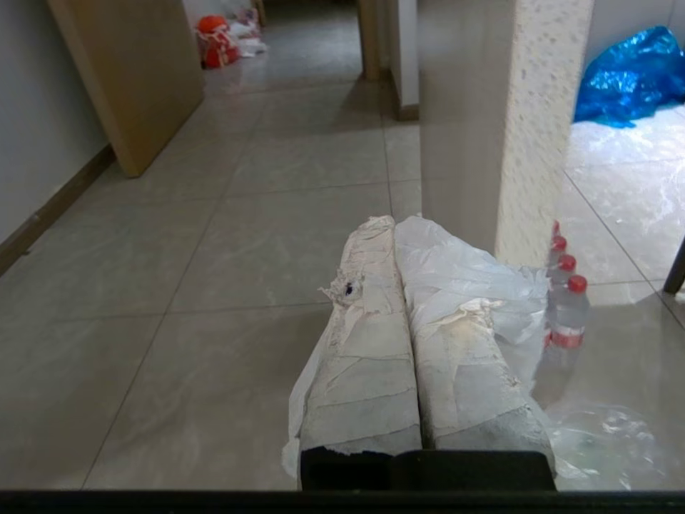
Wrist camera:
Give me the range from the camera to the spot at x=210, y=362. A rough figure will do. 107 cm
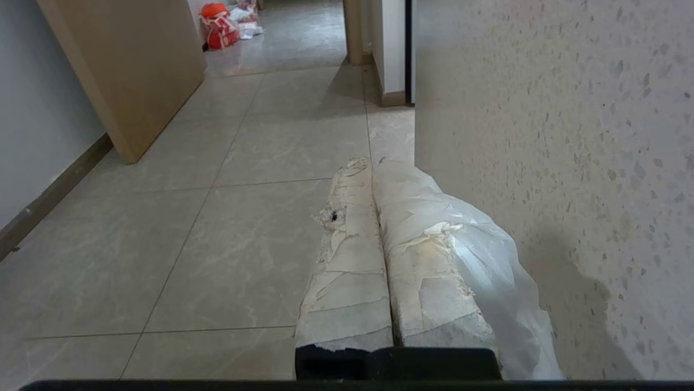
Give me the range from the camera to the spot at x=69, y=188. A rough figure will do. 148 cm
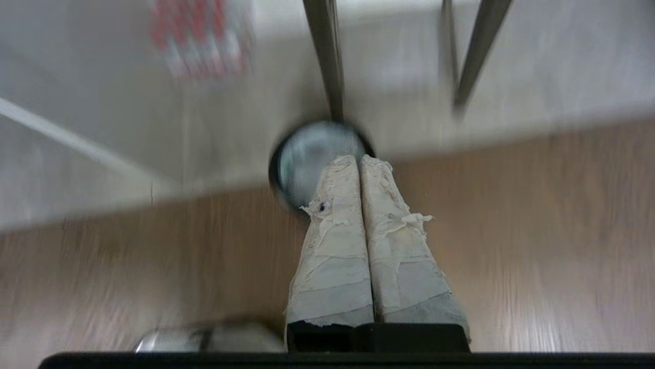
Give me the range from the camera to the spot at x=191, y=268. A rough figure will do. 95 cm
